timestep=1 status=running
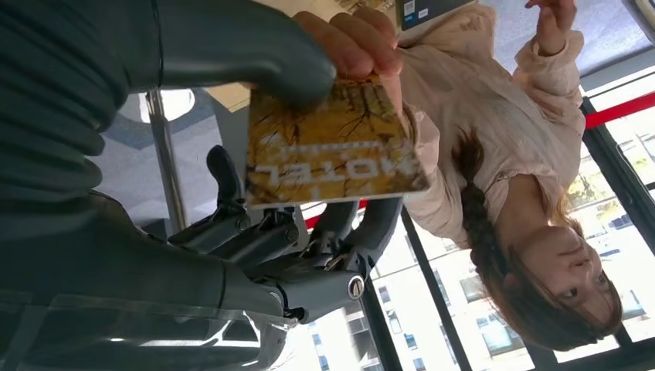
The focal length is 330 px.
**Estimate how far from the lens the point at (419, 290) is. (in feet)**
10.8 ft.

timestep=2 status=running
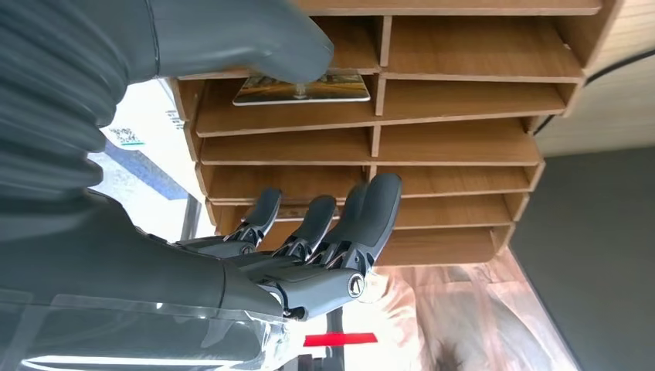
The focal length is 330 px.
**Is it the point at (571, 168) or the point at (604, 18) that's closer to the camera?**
The point at (604, 18).

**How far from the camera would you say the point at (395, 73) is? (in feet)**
0.5 ft.

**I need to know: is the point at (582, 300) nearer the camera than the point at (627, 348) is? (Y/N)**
N.

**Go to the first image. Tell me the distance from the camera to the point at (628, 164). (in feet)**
9.6 ft.

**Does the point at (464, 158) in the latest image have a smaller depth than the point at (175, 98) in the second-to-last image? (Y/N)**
Y.

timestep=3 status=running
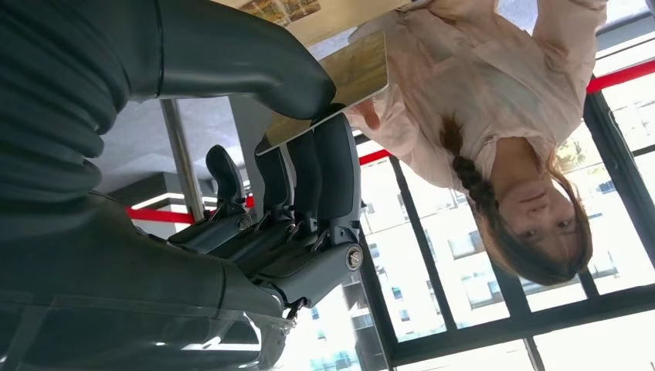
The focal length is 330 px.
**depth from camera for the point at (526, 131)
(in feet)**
2.3 ft.

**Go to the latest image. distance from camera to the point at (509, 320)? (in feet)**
9.8 ft.

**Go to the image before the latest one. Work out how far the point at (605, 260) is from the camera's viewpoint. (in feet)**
0.8 ft.

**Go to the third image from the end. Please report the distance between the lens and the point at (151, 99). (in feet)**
4.8 ft.

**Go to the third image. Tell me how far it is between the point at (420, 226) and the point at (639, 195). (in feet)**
6.1 ft.

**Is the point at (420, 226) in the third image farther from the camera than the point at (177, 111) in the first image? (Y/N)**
Y.

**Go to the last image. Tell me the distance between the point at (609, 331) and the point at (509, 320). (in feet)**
2.6 ft.

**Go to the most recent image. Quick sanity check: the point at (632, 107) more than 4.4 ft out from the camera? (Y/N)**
Y.

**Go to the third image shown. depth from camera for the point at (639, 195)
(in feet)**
9.3 ft.

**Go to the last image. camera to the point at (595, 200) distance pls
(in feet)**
9.9 ft.

